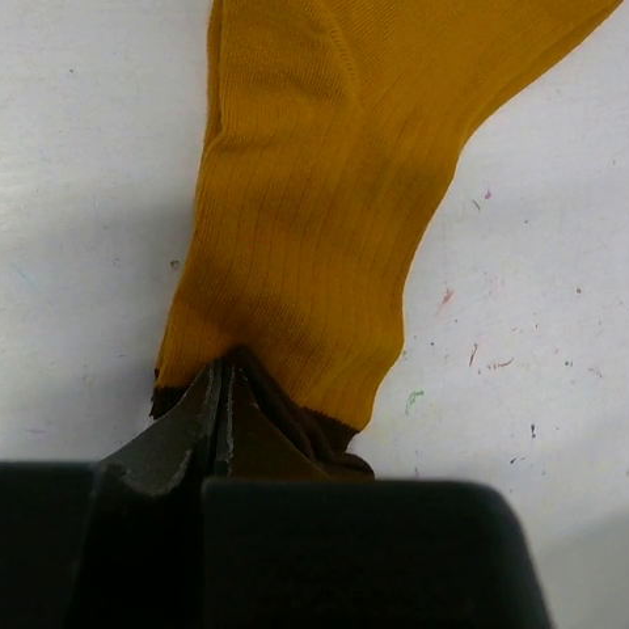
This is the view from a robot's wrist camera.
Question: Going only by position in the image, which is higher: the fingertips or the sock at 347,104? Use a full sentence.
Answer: The sock at 347,104 is higher in the image.

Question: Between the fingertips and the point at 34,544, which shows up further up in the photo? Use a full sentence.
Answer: In the photo, the fingertips appear further up.

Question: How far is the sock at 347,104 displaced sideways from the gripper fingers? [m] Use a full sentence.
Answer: Measured left/right from the fingertips, the sock at 347,104 sits 0.037 metres right.

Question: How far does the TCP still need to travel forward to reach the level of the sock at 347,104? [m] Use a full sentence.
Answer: The forward distance from the fingertips along the gripper's pointing direction to the sock at 347,104 is 0.072 metres.

